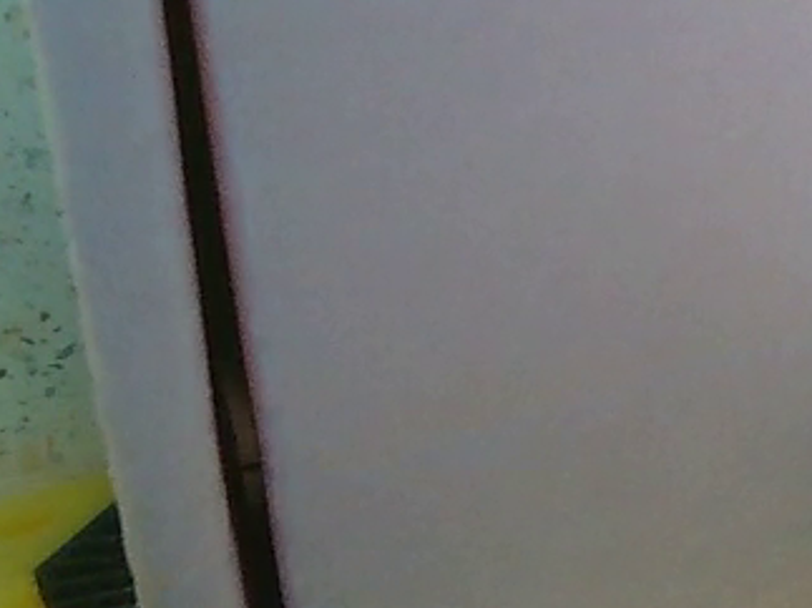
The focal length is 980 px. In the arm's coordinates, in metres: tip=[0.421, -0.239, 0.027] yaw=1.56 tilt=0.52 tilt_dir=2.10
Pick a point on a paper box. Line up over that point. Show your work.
Paper box: at (690, 144)
Spot straight below the gripper: (553, 526)
Offset right in the picture ≈ 0.001 m
Offset up in the picture ≈ 0.040 m
Picture right, in the arm's axes = (cos(yaw), sin(yaw)) = (cos(1.56), sin(1.56)) = (0.011, 1.000)
Picture up, in the arm's axes = (-sin(yaw), cos(yaw)) = (-1.000, 0.011)
Move = offset right · picture right + offset up · picture up = 0.001 · (0.011, 1.000) + 0.040 · (-1.000, 0.011) = (-0.040, 0.001) m
Goal = tip + move = (0.421, -0.239) + (-0.040, 0.001) = (0.381, -0.238) m
Length of the move = √((-0.040)² + 0.001²) = 0.040 m
Lined up before moving (within 0.02 m)? 0.040 ≥ 0.02, so no
